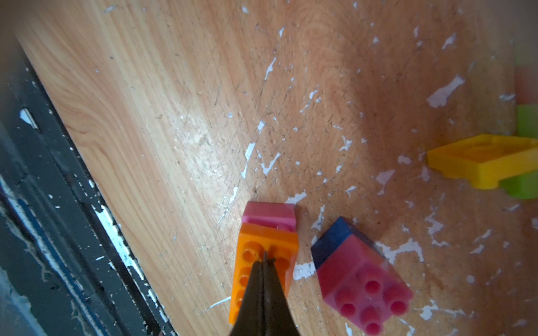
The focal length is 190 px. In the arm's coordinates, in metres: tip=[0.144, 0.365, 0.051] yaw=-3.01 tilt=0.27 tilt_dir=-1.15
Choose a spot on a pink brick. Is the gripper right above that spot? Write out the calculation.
Pink brick: at (271, 215)
Where the gripper would land: (269, 230)
Error right in the picture ≈ 0.002 m
Error up in the picture ≈ 0.019 m
Picture right, in the arm's axes = (cos(yaw), sin(yaw)) = (cos(-3.01), sin(-3.01)) = (-0.991, -0.131)
Picture up, in the arm's axes = (-sin(yaw), cos(yaw)) = (0.131, -0.991)
Move = error right × picture right + error up × picture up = 0.002 × (-0.991, -0.131) + 0.019 × (0.131, -0.991) = (0.001, -0.019) m
Goal = tip + move = (0.144, 0.365) + (0.001, -0.019) = (0.145, 0.346) m
Length of the move = √(0.001² + (-0.019)²) = 0.019 m
Lined up (within 0.02 m)? 0.019 < 0.02, so yes
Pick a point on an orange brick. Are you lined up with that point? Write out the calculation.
Orange brick: at (260, 239)
Where the gripper would land: (269, 230)
Error right in the picture ≈ -0.002 m
Error up in the picture ≈ 0.015 m, after correcting for the viewing angle (in raw pixels, the point is below the landing spot)
Picture right, in the arm's axes = (cos(yaw), sin(yaw)) = (cos(-3.01), sin(-3.01)) = (-0.991, -0.131)
Picture up, in the arm's axes = (-sin(yaw), cos(yaw)) = (0.131, -0.991)
Move = error right × picture right + error up × picture up = -0.002 × (-0.991, -0.131) + 0.015 × (0.131, -0.991) = (0.004, -0.015) m
Goal = tip + move = (0.144, 0.365) + (0.004, -0.015) = (0.148, 0.350) m
Length of the move = √(0.004² + (-0.015)²) = 0.016 m
Lined up (within 0.02 m)? 0.016 < 0.02, so yes
